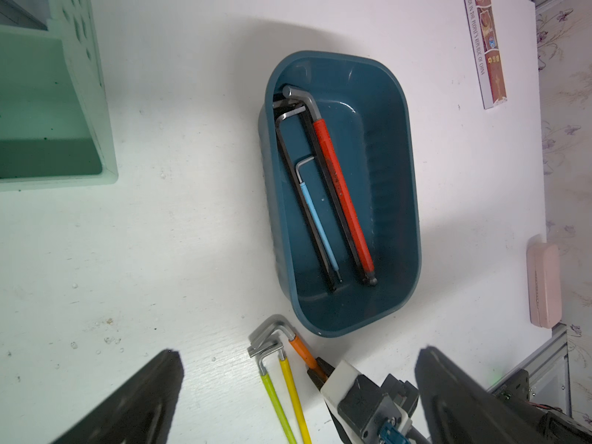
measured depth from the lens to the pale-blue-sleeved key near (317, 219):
291 mm
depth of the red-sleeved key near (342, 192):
294 mm
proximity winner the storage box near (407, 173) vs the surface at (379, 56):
the storage box near (407, 173)
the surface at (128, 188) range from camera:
221 mm
